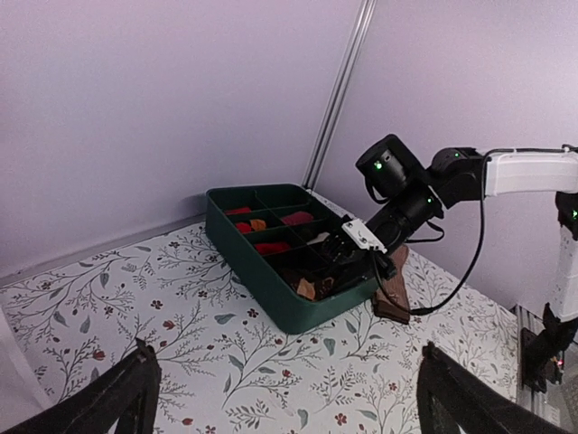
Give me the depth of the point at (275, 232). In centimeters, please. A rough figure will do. The camera is 54 cm from the point at (275, 232).
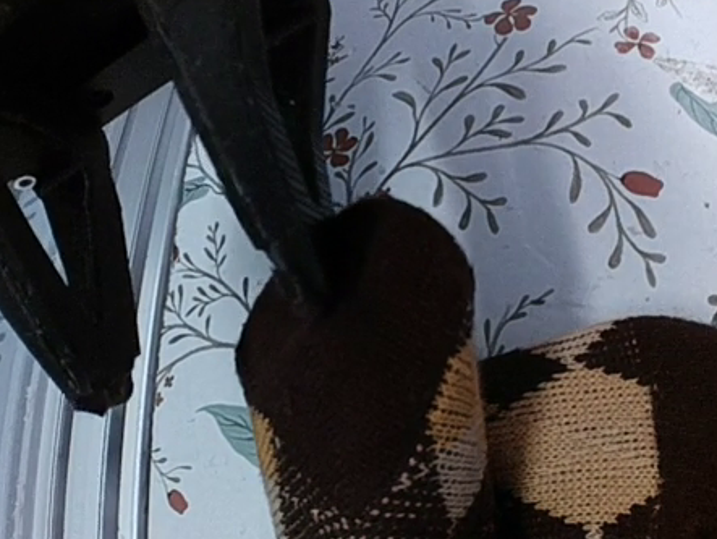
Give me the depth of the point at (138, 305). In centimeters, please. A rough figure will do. The camera is 19 cm from the point at (138, 305).
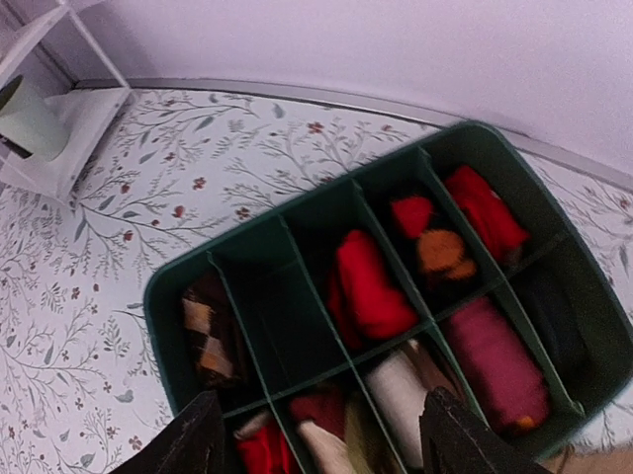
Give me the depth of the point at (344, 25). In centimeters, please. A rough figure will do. The camera is 31 cm from the point at (344, 25).
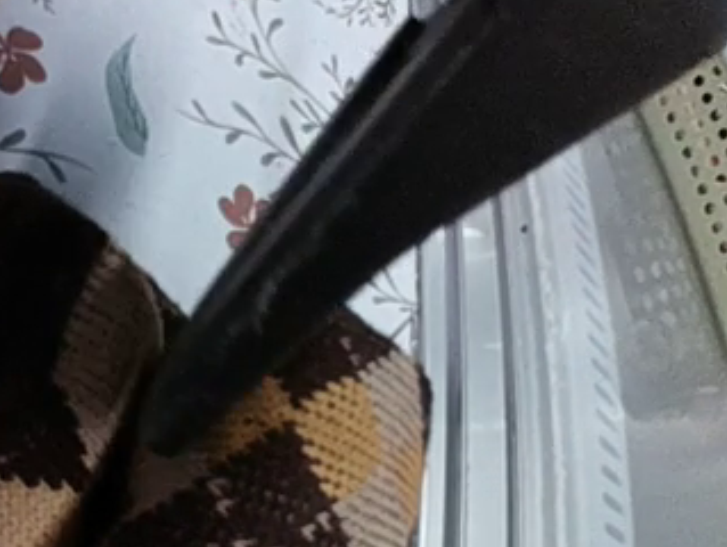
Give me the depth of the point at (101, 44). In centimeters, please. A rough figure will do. The camera is 15 cm from the point at (101, 44).
